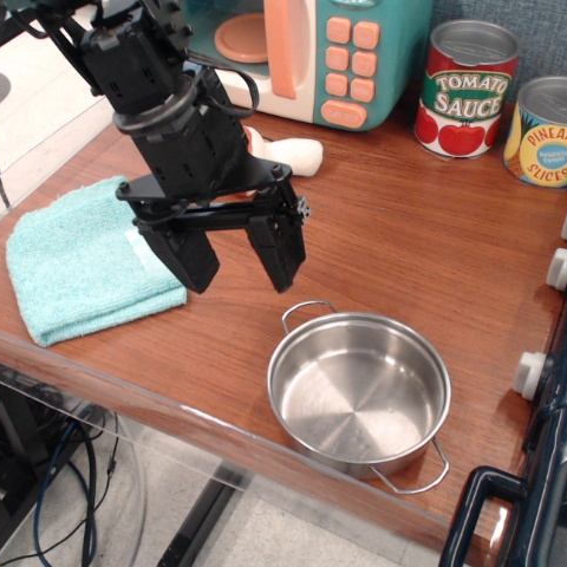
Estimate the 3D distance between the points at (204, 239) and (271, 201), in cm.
7.5
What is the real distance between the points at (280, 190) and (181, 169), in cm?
4.7
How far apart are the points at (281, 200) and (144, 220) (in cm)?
7.6
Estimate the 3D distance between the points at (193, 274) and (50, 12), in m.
0.151
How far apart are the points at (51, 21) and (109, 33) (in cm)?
2.3
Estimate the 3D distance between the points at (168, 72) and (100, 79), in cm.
2.8
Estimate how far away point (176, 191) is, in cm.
34.2
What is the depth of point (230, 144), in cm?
34.9
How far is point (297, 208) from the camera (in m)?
0.332
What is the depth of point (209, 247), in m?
0.400
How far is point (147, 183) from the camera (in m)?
0.365
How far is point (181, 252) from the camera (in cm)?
37.8
